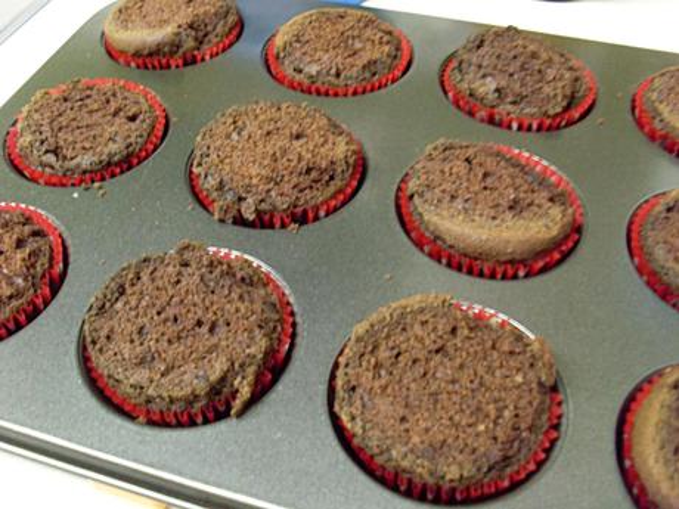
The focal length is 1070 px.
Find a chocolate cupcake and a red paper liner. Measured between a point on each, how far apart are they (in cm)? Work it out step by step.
Chocolate cupcake: at (446, 399), depth ≈ 31.3 cm
Red paper liner: at (453, 490), depth ≈ 30.2 cm
Difference across the image ≈ 2.5 cm
Depth difference = 31.3 - 30.2 = 1.1 cm
Total distance = √(difference across the image² + depth difference²) = √(2.5² + 1.1²) = 2.7 cm
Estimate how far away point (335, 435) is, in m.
0.313
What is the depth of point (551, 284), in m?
0.345
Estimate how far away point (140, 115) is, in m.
0.395
